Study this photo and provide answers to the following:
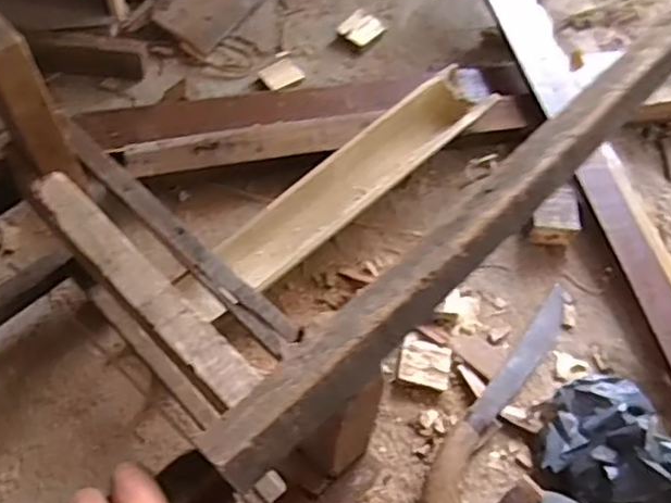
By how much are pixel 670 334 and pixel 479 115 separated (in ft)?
1.221

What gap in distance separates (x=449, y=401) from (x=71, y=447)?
0.457m

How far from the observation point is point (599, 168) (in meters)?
0.956

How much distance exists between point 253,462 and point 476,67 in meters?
0.915

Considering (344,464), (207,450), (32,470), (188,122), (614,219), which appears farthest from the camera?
(188,122)

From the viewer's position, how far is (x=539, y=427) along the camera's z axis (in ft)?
2.617

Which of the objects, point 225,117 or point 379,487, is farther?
point 225,117

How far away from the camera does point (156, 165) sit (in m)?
0.960

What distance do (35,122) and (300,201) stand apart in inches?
15.81

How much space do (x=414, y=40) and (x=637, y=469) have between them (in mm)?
734

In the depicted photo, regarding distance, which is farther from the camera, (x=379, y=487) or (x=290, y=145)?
(x=290, y=145)

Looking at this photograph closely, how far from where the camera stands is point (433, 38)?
44.98 inches

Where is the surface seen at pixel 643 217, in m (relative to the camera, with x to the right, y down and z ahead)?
(0.416, -0.044, 0.964)

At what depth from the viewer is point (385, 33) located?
117.3 centimetres

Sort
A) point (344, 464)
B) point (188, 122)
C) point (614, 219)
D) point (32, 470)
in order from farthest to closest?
point (188, 122), point (614, 219), point (32, 470), point (344, 464)

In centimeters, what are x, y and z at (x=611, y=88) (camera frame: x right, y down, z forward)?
(18.3, -10.7, 47.8)

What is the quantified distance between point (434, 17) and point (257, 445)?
97.4 centimetres

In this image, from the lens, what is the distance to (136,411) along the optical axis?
80.9 centimetres

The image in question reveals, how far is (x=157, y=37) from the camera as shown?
1.140 metres

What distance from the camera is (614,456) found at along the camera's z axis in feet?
2.453

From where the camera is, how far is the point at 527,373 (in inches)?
33.79

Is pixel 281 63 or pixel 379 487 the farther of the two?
pixel 281 63

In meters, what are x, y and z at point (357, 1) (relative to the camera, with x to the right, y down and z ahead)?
(0.035, -0.426, 1.211)
